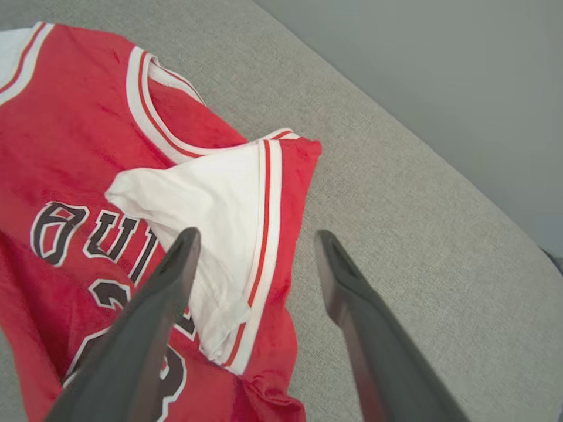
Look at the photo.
Looking at this photo, what's the depth of pixel x=277, y=343? Answer in a sentence.
From the viewpoint of this photo, pixel x=277, y=343 is 196 mm away.

If you measured from the camera, how much farther would pixel x=538, y=19 be than pixel x=16, y=257? Answer in a sentence.
The distance from the camera to pixel x=538, y=19 minus the distance to pixel x=16, y=257 comes out to 154 mm.

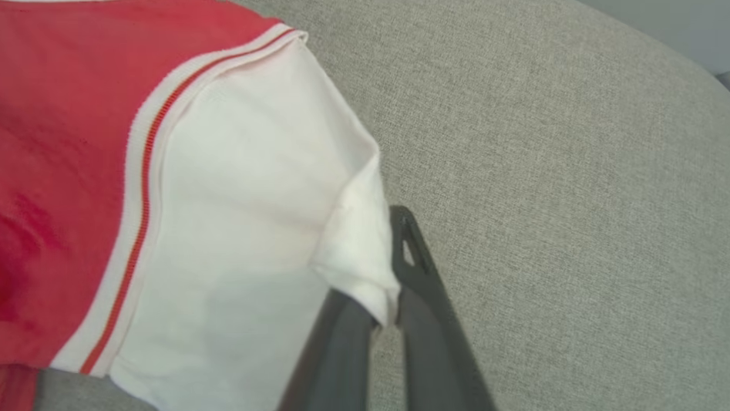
Looking at this photo, what's the depth of pixel x=574, y=104? Answer in a sentence.
From the viewpoint of this photo, pixel x=574, y=104 is 231 mm away.

If you measured from the camera, how much farther would pixel x=539, y=161 be than the garment @ x=35, y=136? Answer in a sentence.
The distance from the camera to pixel x=539, y=161 minus the distance to the garment @ x=35, y=136 comes out to 67 mm.

